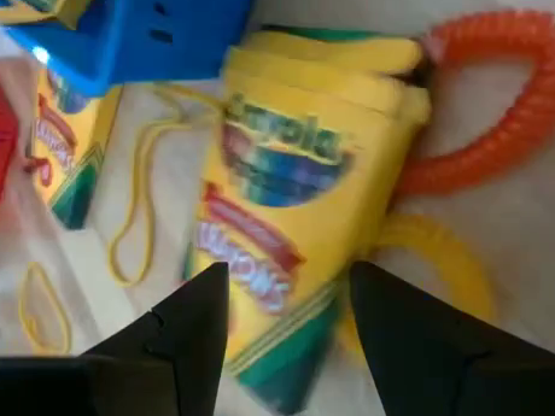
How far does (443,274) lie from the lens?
0.109 meters

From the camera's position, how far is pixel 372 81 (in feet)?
0.313

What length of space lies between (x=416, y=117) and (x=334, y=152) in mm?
21

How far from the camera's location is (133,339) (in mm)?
61

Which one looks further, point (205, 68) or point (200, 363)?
point (205, 68)

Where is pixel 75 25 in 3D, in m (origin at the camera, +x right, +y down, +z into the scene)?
(-0.062, -0.056, 0.115)

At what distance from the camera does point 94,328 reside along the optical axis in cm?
22.5

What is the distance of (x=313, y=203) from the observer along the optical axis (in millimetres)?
108

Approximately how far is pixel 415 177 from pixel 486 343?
0.171ft

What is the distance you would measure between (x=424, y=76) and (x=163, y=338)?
0.091m

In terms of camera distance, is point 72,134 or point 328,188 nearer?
point 328,188

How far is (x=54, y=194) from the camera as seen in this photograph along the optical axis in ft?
0.716

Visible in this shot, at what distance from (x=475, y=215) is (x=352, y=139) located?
0.038 m

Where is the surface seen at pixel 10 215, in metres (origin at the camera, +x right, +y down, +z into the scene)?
(-0.204, 0.005, 0.282)

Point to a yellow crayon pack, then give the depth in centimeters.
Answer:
(293,238), 11.2 centimeters

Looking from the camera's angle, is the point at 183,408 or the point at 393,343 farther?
the point at 393,343

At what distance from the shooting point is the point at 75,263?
0.756 ft

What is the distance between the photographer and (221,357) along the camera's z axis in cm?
9.1
